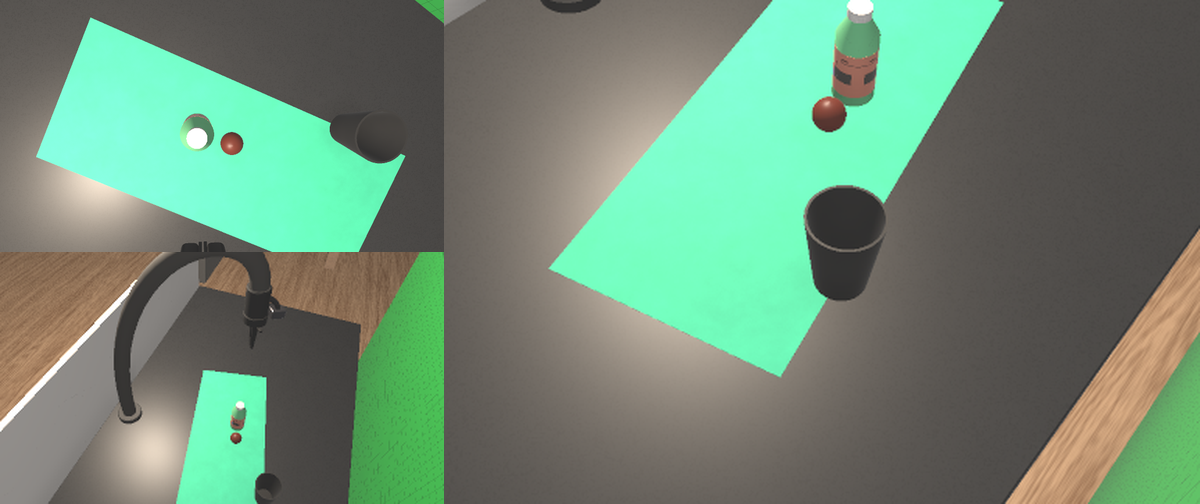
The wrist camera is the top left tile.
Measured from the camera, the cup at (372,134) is 513 millimetres away.
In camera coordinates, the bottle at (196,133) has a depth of 387 millimetres.
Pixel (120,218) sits 529 millimetres from the camera.
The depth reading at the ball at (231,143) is 488 millimetres.
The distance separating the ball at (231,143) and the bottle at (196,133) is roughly 116 millimetres.
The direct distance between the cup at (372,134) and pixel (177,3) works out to 430 millimetres.
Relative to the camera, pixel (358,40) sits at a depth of 532 millimetres.
